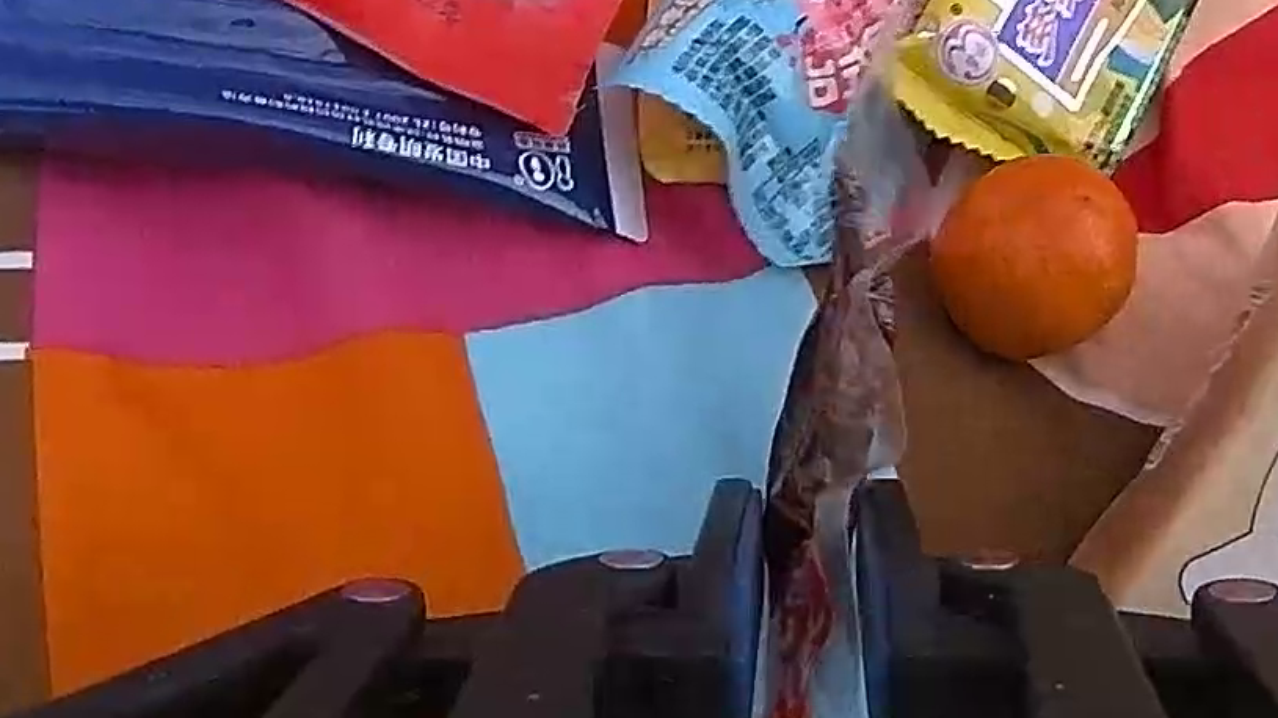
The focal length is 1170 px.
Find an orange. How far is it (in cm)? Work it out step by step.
Pixel: (1035, 250)
Endpoints: (961, 332), (1110, 182)
Apparent span = √((1110 - 961)² + (332 - 182)²) = 211 px
Real span ≈ 3.8 cm
Distance = focal length · real span / apparent span = 1170 · 3.8 / 211 = 21.1 cm
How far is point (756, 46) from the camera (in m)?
0.21
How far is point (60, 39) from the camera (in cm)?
15.8
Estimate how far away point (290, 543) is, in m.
0.15
